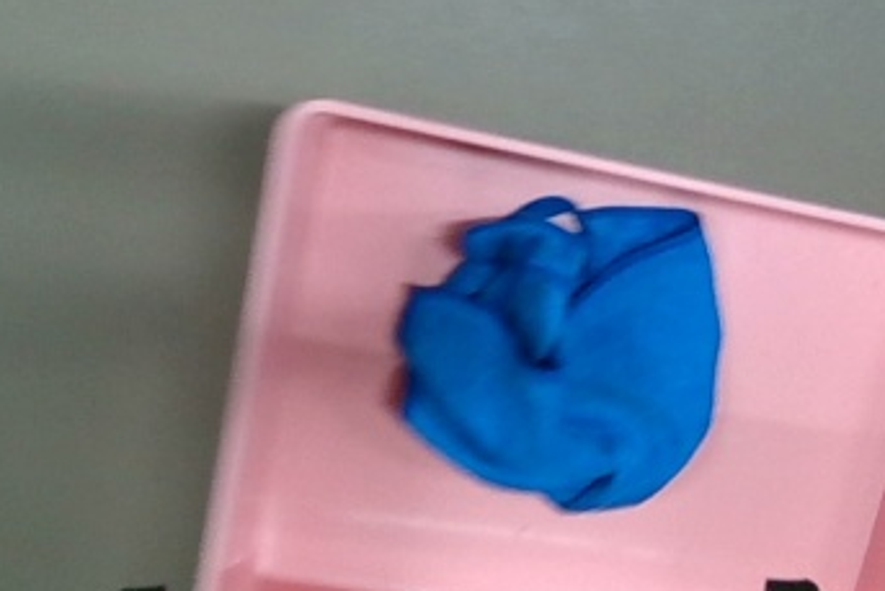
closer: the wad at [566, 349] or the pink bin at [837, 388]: wad
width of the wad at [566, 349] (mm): 147
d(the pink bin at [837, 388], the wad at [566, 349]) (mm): 155
